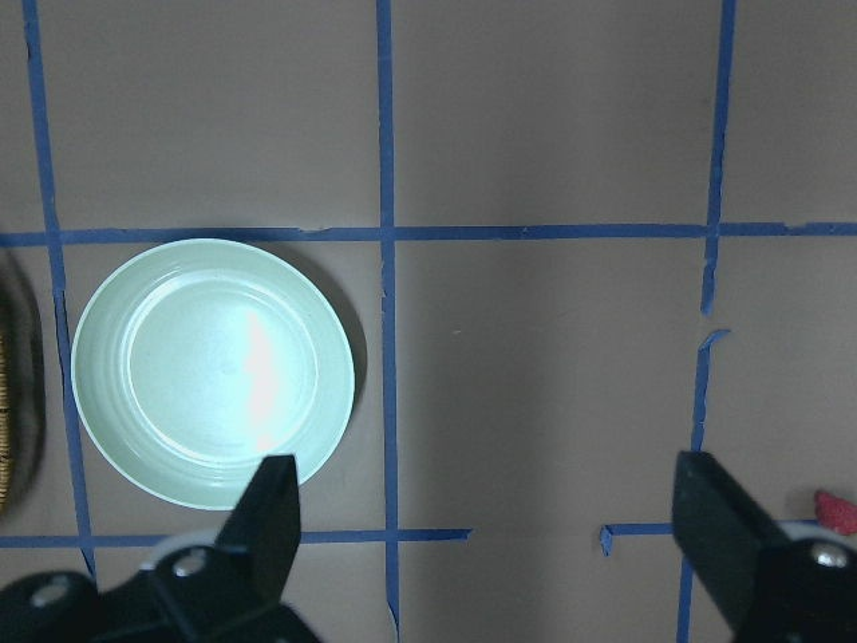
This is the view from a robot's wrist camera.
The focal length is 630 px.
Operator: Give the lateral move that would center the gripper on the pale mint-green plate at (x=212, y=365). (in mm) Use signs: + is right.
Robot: -188
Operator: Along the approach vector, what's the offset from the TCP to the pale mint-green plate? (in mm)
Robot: 297
